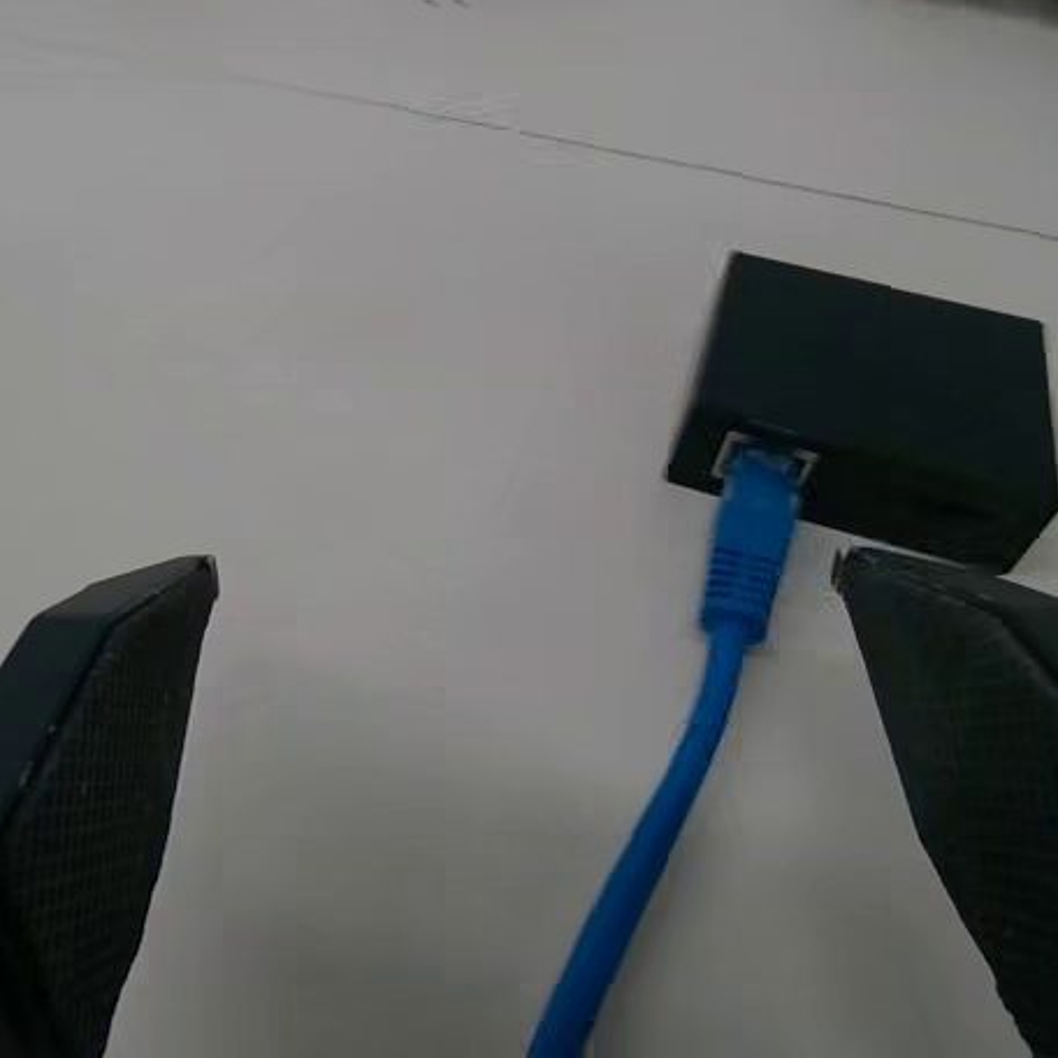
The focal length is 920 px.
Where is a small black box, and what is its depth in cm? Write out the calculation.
Location: (820, 372)
Edges: (702, 364), (1055, 456)
Size in pixels = √((1055 - 702)² + (456 - 364)²) = 365 px
True size ≈ 5.8 cm
Distance = focal length · true size / size in pixels = 920 · 5.8 / 365 = 14.6 cm
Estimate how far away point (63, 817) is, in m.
0.064
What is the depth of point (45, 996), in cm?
6.2
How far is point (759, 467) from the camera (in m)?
0.152
